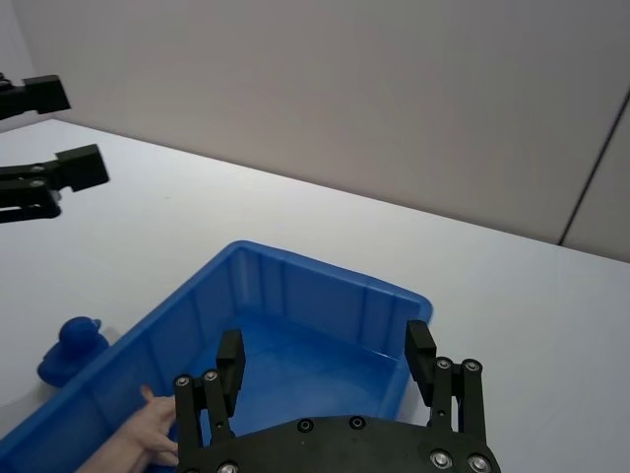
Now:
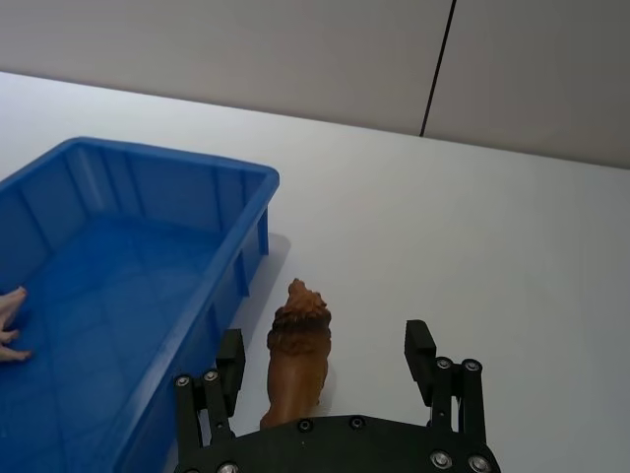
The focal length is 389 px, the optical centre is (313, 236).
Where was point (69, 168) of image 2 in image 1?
[230, 268]
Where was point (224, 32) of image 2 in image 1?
[364, 129]
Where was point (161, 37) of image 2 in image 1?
[304, 129]
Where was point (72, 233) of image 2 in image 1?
[221, 326]
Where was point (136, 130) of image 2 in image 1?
[273, 215]
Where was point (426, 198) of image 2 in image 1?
[574, 328]
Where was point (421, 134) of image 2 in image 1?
[560, 242]
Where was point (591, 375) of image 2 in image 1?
out of view
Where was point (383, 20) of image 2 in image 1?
[532, 131]
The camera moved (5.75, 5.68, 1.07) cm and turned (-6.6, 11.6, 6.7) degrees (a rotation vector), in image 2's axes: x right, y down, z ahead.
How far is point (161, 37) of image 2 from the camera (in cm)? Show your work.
Match in image 1: (304, 129)
Lens distortion: small
Without the rotation = (304, 129) rotated by (6.6, -11.6, -6.7) degrees = (206, 82)
Parallax in x = 206 - 161 = 45 px
Pixels from centre = 206 - 313 = -107 px
Depth = (focal length * move right - pixels from centre * move ahead) / parallax = (389 * 5.75 - (-107) * 1.07) / 45 = (2236.75 - (-114.49)) / 45 = 2351.24 / 45 = 52.2 cm
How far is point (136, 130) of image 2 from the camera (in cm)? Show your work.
Match in image 1: (273, 215)
Lens distortion: small
Without the rotation = (273, 215) rotated by (6.6, -11.6, -6.7) degrees = (185, 178)
Parallax in x = 185 - 136 = 49 px
Pixels from centre = 185 - 313 = -128 px
Depth = (focal length * move right - pixels from centre * move ahead) / parallax = (389 * 5.75 - (-128) * 1.07) / 49 = (2236.75 - (-136.96)) / 49 = 2373.71 / 49 = 48.4 cm
